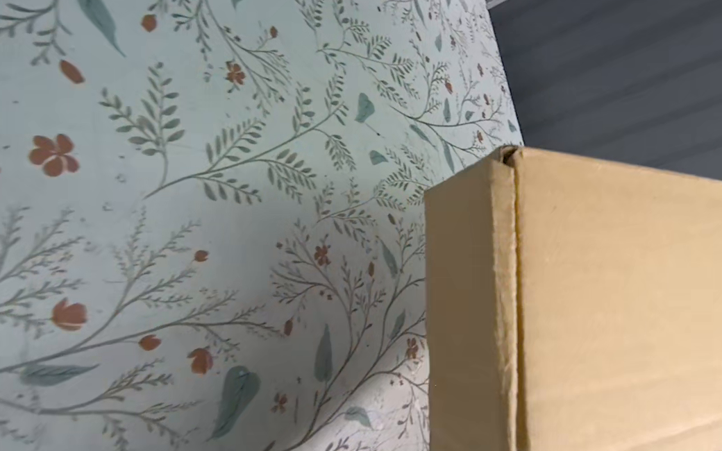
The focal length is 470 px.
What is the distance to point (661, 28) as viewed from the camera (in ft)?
1.997

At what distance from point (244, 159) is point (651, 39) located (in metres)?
0.638

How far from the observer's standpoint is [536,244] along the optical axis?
5.28 inches

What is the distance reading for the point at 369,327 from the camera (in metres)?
0.335

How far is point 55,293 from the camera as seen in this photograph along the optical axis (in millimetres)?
210

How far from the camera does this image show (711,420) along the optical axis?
15.1 cm

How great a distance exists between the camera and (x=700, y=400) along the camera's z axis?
0.151 meters

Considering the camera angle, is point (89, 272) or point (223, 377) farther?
point (223, 377)

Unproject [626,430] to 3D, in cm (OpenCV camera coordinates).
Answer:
(8.5, 6.2, 13.6)

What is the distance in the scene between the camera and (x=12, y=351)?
7.76 inches

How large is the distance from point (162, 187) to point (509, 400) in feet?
0.629

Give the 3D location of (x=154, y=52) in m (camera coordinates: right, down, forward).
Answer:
(-0.098, -0.081, 0.263)

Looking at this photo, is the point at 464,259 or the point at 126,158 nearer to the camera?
the point at 464,259

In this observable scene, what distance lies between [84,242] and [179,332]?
0.052 metres

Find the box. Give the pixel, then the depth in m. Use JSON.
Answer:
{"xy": [668, 342], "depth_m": 0.148}

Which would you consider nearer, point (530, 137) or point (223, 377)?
point (223, 377)

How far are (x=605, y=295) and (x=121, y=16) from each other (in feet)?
0.820

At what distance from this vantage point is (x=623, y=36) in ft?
2.110
